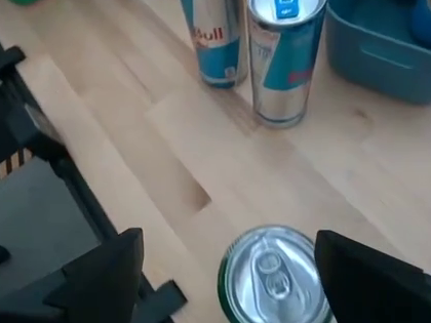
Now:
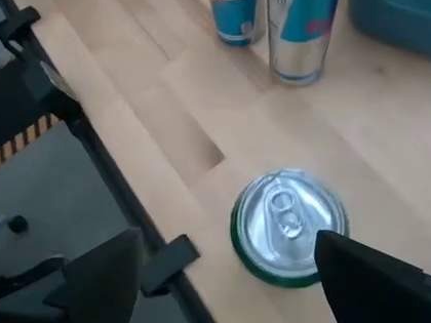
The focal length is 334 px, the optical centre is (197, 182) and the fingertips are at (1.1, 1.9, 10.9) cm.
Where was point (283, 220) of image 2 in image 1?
[271, 282]
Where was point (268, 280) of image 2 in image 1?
out of view
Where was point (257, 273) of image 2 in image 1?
out of view
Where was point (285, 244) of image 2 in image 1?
[273, 306]
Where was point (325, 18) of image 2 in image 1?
[306, 69]
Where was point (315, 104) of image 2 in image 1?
[299, 145]
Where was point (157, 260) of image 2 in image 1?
[144, 309]
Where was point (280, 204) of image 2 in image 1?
[267, 265]
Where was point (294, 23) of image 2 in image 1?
[275, 73]
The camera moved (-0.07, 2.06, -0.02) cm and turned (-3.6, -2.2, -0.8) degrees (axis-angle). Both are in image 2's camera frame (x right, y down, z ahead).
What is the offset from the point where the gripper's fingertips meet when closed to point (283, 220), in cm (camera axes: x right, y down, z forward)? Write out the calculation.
In image 1: (271, 282)
Lens distortion: small
Corrected for the turn = (271, 282) rotated by (3.6, 2.2, 0.8) degrees = (282, 261)
Parallax in y = 261 - 220 = 41 px
Pixels from centre = 261 - 182 = 79 px
Depth = (focal length × move down - pixels from centre × move ahead) / parallax = (334 × 2.06 - 79 × (-0.02)) / 41 = (688.04 - (-1.58)) / 41 = 689.62 / 41 = 16.8 cm
Right of the camera = (x - centre x) × depth / focal length = (283 - 197) × 16.8 / 334 = 4.3 cm
Down from the camera = (y - centre y) × depth / focal length = (220 - 182) × 16.8 / 334 = 1.9 cm
From the fingertips = (right, down, depth) - fingertips = (4.3, 1.9, 16.8) - (1.1, 1.9, 10.9) = (3.2, 0.0, 5.9) cm
Between the fingers? no
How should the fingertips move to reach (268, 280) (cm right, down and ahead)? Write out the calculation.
In image 1: out of view, so can't triangulate
Depth by eye ≈ 17.2 cm
Right of the camera = (x - centre x) × depth / focal length = (268 - 197) × 17.2 / 334 = 3.7 cm
Down from the camera = (y - centre y) × depth / focal length = (280 - 182) × 17.2 / 334 = 5.0 cm
From the fingertips = (right, down, depth) - fingertips = (3.7, 5.0, 17.2) - (1.1, 1.9, 10.9) = (2.6, 3.1, 6.3) cm
Between the fingers? no
